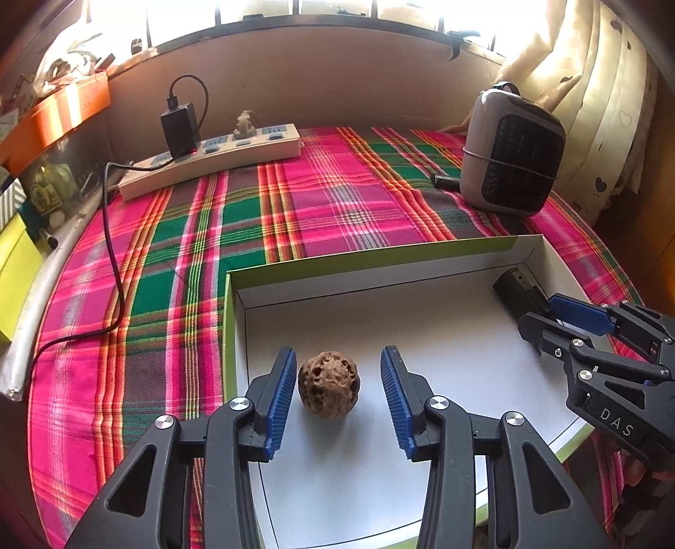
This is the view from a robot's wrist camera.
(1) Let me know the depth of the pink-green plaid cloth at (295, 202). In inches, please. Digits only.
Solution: 8.9
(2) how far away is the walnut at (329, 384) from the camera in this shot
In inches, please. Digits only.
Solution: 4.2
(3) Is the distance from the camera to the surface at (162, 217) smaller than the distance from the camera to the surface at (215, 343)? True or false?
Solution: false
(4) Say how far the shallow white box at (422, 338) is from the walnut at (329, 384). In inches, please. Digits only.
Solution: 2.7
